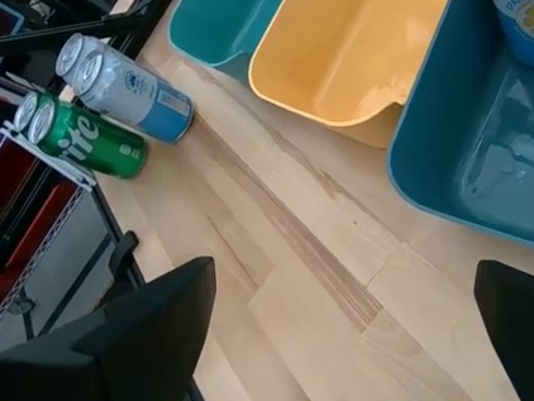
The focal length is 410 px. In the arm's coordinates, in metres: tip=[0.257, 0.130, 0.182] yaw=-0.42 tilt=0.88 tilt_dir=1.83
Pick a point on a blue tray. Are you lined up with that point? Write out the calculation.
Blue tray: at (492, 167)
Going straight down, the gripper lands at: (509, 299)
Offset right in the picture ≈ 0.000 m
Offset up in the picture ≈ 0.089 m
Picture right, in the arm's axes = (cos(yaw), sin(yaw)) = (cos(-0.42), sin(-0.42)) = (0.913, -0.408)
Picture up, in the arm's axes = (-sin(yaw), cos(yaw)) = (0.408, 0.913)
Move = offset right · picture right + offset up · picture up = 0.000 · (0.913, -0.408) + 0.089 · (0.408, 0.913) = (0.036, 0.081) m
Target = tip + move = (0.257, 0.130) + (0.036, 0.081) = (0.293, 0.211) m
Length of the move = √(0.036² + 0.081²) = 0.089 m
Lined up (within 0.02 m)? 0.089 ≥ 0.02, so no
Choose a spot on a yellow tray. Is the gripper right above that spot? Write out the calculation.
Yellow tray: at (338, 57)
Going straight down, the gripper lands at: (509, 299)
Offset right in the picture ≈ -0.121 m
Offset up in the picture ≈ 0.225 m
Picture right, in the arm's axes = (cos(yaw), sin(yaw)) = (cos(-0.42), sin(-0.42)) = (0.913, -0.408)
Picture up, in the arm's axes = (-sin(yaw), cos(yaw)) = (0.408, 0.913)
Move = offset right · picture right + offset up · picture up = -0.121 · (0.913, -0.408) + 0.225 · (0.408, 0.913) = (-0.019, 0.255) m
Target = tip + move = (0.257, 0.130) + (-0.019, 0.255) = (0.238, 0.385) m
Length of the move = √((-0.019)² + 0.255²) = 0.256 m
Lined up (within 0.02 m)? 0.256 ≥ 0.02, so no
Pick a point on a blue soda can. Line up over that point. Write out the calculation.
Blue soda can: at (529, 41)
Going straight down, the gripper lands at: (509, 299)
Offset right in the picture ≈ 0.037 m
Offset up in the picture ≈ 0.153 m
Picture right, in the arm's axes = (cos(yaw), sin(yaw)) = (cos(-0.42), sin(-0.42)) = (0.913, -0.408)
Picture up, in the arm's axes = (-sin(yaw), cos(yaw)) = (0.408, 0.913)
Move = offset right · picture right + offset up · picture up = 0.037 · (0.913, -0.408) + 0.153 · (0.408, 0.913) = (0.096, 0.125) m
Target = tip + move = (0.257, 0.130) + (0.096, 0.125) = (0.353, 0.255) m
Length of the move = √(0.096² + 0.125²) = 0.158 m
Lined up before moving (within 0.02 m)? 0.158 ≥ 0.02, so no
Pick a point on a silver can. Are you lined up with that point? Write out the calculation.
Silver can: at (119, 90)
Going straight down, the gripper lands at: (509, 299)
Offset right in the picture ≈ -0.327 m
Offset up in the picture ≈ 0.215 m
Picture right, in the arm's axes = (cos(yaw), sin(yaw)) = (cos(-0.42), sin(-0.42)) = (0.913, -0.408)
Picture up, in the arm's axes = (-sin(yaw), cos(yaw)) = (0.408, 0.913)
Move = offset right · picture right + offset up · picture up = -0.327 · (0.913, -0.408) + 0.215 · (0.408, 0.913) = (-0.211, 0.330) m
Target = tip + move = (0.257, 0.130) + (-0.211, 0.330) = (0.046, 0.460) m
Length of the move = √((-0.211)² + 0.330²) = 0.392 m
Lined up (within 0.02 m)? 0.392 ≥ 0.02, so no
